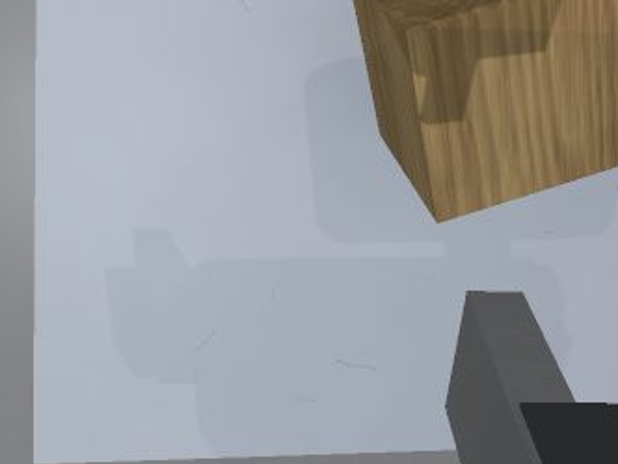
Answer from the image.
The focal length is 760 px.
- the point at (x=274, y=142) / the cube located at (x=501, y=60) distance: 6.4 cm
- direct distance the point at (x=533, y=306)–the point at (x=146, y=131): 12.7 cm
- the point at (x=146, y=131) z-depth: 17.3 cm
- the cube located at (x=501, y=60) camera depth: 13.4 cm
